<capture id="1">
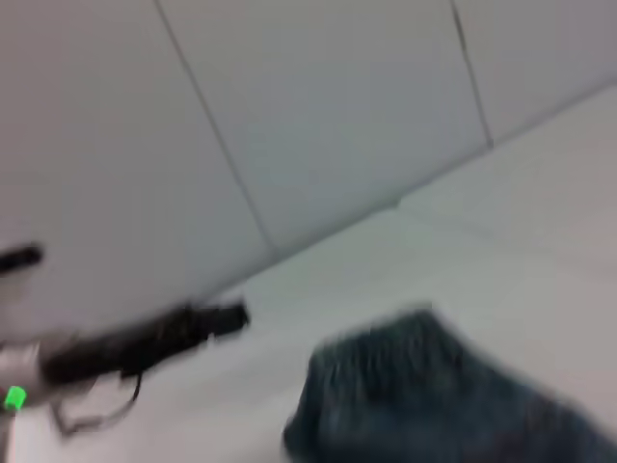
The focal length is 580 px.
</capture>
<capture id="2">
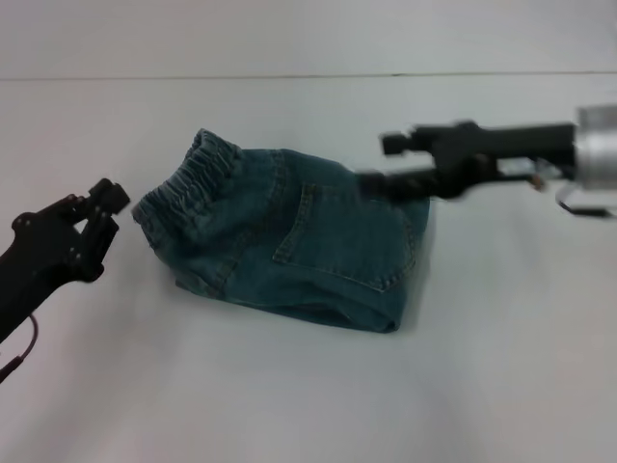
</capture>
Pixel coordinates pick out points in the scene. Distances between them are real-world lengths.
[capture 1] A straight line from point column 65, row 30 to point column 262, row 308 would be 40.3 centimeters long.
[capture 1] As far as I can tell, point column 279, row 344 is 64.2 centimeters from the camera.
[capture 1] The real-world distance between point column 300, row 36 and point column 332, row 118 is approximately 11.9 centimeters.
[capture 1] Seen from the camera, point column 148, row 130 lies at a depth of 74.6 centimeters.
